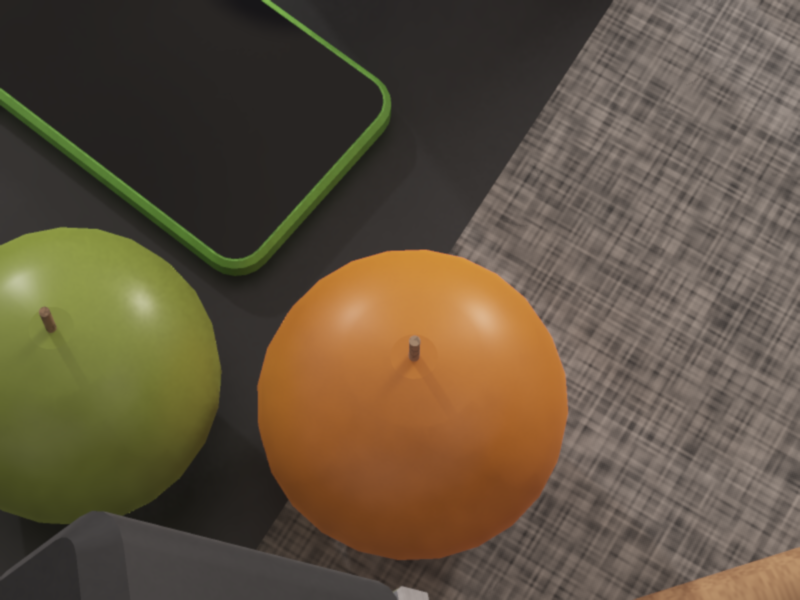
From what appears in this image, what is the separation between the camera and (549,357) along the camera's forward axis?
47.9 cm

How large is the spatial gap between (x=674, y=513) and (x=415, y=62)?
0.474 feet

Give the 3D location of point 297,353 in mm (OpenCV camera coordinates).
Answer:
(-24, 12, 472)

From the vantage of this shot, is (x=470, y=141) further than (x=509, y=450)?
Yes

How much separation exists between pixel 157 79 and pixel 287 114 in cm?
3.7

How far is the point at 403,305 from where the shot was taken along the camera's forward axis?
1.536 feet

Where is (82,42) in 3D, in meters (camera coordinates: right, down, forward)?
(-0.087, -0.070, 0.559)

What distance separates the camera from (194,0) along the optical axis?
1.852 feet

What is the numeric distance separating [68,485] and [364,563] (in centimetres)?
8.3

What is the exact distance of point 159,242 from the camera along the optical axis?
54.7cm

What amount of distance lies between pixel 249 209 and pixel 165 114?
36 millimetres

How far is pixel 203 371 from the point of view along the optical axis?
1.589ft

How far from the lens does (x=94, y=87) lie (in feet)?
1.82

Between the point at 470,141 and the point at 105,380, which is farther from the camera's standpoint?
the point at 470,141

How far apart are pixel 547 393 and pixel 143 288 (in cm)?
9.7

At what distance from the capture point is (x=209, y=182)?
54.4 cm

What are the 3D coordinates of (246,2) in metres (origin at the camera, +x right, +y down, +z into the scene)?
(-0.042, -0.082, 0.564)

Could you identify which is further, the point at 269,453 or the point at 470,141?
the point at 470,141

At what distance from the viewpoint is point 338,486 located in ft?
1.53

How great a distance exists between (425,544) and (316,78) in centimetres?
14.5

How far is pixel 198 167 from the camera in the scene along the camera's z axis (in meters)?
0.55
